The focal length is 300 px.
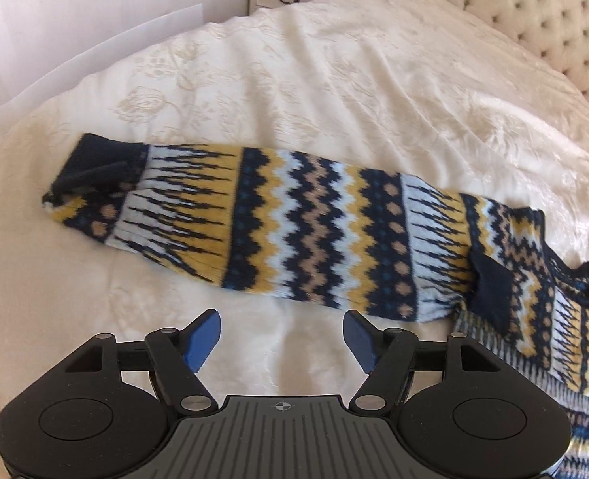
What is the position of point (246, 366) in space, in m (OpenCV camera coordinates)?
(-0.032, 0.084, 0.181)

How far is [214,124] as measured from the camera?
0.849ft

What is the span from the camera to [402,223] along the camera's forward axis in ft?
0.796

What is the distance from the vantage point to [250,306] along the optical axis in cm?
20.3

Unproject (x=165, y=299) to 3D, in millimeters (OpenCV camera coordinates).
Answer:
(-87, 40, 182)

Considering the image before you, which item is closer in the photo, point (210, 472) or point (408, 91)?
point (210, 472)

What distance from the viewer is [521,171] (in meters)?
0.342

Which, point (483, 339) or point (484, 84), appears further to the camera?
point (484, 84)

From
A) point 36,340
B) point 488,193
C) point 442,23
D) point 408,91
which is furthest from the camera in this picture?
point 442,23

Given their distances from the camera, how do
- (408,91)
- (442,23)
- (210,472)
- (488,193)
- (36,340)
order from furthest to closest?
(442,23), (408,91), (488,193), (36,340), (210,472)

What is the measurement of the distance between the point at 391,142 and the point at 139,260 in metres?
0.282

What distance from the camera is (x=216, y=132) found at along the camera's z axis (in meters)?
0.255

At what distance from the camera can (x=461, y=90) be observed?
46.6 centimetres

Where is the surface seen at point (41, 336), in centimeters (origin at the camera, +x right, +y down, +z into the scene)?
(-16.6, 6.2, 13.2)

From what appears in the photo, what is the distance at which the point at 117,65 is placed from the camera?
0.264m

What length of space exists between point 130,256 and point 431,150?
0.334m

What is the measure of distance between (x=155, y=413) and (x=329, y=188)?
0.214 m

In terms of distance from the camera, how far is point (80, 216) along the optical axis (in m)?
0.179

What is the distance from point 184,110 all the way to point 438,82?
1.551 feet

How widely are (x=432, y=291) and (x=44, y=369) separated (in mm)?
294

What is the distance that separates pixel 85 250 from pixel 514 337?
381mm

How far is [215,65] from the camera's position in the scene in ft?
0.986

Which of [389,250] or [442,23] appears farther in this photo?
[442,23]
